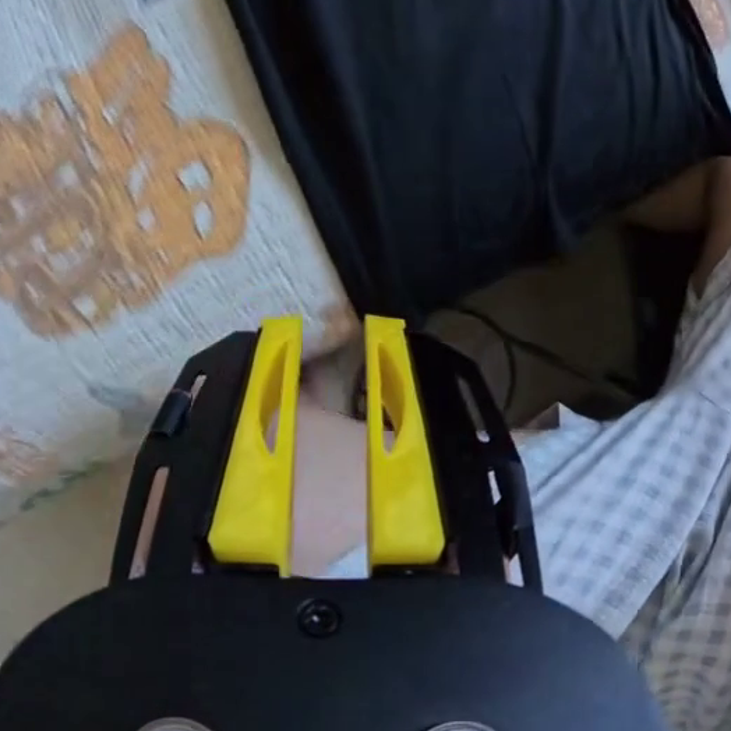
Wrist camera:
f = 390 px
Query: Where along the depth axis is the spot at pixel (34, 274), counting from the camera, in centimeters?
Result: 21.0 cm.
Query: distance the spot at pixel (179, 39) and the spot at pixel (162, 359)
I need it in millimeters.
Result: 228 mm.
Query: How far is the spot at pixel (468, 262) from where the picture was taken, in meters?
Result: 0.315 m.
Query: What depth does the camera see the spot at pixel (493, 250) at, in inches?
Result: 12.5 in.
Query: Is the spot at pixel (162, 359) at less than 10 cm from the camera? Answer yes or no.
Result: No.
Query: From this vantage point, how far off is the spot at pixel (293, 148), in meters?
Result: 0.231 m.
